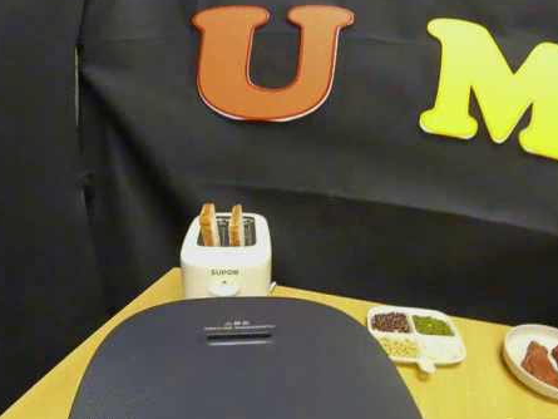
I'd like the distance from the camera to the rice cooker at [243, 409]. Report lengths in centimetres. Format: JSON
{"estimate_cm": 17.7}

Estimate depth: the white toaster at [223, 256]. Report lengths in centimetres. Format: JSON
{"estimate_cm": 49.6}

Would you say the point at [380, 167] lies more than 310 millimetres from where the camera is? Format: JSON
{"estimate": true}

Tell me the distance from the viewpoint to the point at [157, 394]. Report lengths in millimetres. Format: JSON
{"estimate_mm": 183}

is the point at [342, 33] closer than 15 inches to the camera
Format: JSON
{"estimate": false}

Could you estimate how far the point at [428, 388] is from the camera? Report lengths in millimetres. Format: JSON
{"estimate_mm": 451}

